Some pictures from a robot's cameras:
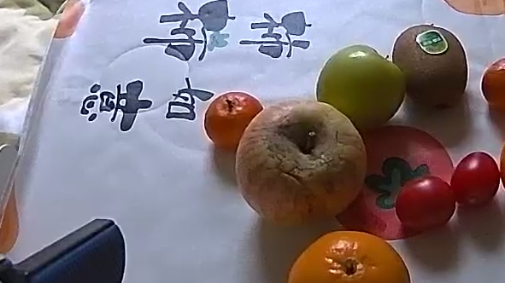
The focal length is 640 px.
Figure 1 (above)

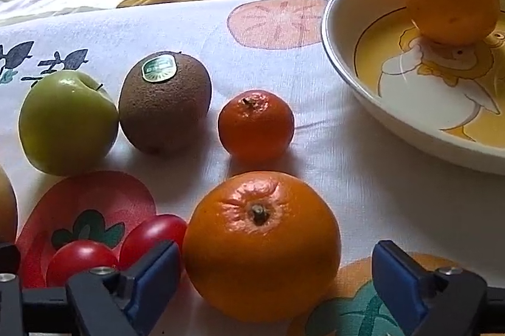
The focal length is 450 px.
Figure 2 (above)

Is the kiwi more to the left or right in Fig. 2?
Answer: Left
